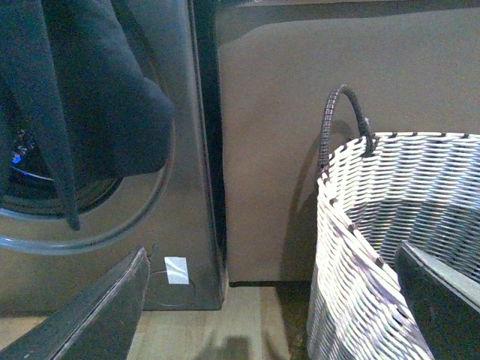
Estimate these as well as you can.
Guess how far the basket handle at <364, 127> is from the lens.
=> 16.2in
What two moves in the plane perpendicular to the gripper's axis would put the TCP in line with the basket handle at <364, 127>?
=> 6.4in right / 2.7in down
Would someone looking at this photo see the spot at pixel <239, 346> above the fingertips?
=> no
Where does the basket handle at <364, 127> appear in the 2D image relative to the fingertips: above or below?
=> above
